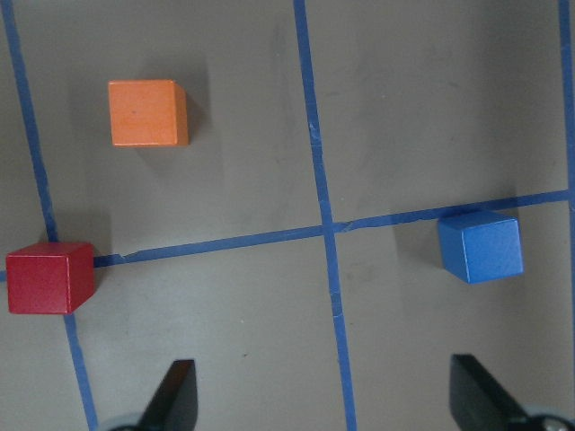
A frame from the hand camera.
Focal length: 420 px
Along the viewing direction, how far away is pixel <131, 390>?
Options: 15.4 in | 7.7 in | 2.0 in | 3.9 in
15.4 in

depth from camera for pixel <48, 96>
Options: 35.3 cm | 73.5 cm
35.3 cm

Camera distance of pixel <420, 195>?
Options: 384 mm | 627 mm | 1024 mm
384 mm

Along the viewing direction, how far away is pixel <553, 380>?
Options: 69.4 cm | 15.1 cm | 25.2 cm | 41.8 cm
41.8 cm

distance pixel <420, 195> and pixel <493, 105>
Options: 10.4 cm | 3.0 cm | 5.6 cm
10.4 cm

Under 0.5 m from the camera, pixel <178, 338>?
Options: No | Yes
Yes

